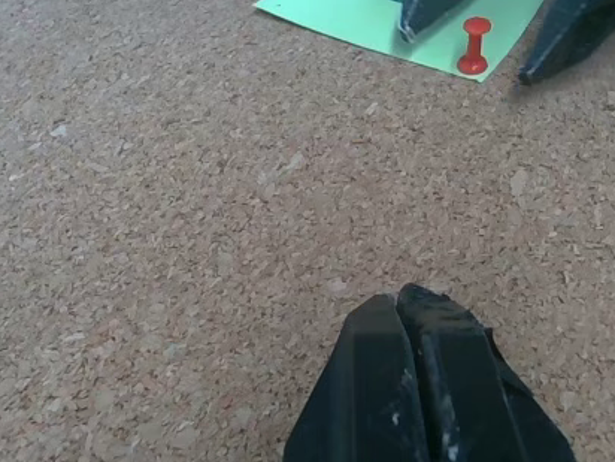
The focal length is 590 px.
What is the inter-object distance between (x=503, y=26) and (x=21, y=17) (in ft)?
0.479

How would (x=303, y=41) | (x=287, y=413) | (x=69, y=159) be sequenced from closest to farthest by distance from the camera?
1. (x=287, y=413)
2. (x=69, y=159)
3. (x=303, y=41)

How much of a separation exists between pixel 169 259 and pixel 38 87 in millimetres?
77

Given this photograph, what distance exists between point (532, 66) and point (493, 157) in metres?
0.023

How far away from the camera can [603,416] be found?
0.088 meters

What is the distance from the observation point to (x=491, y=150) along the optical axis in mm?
130

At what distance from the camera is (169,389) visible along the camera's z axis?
0.329 feet

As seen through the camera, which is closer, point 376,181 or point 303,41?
point 376,181

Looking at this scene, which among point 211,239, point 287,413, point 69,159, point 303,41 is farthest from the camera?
point 303,41

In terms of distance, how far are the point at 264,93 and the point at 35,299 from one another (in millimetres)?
73

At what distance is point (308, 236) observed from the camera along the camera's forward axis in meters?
0.119

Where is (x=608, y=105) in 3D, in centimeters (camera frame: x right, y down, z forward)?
(7.2, -3.0, 13.6)

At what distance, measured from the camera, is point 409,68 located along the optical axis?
15.3cm

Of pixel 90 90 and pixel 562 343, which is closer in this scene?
pixel 562 343

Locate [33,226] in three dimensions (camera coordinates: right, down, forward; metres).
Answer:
(-0.058, -0.001, 0.130)

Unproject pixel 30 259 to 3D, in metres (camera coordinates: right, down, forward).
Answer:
(-0.057, 0.006, 0.124)

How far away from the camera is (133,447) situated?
0.310 feet

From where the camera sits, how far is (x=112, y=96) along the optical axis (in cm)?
15.8

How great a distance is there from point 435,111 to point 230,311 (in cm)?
7.0

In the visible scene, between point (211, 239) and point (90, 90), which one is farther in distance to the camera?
point (90, 90)

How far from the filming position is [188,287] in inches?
4.50

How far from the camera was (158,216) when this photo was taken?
0.419 ft

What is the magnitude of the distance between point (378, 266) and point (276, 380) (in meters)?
0.030
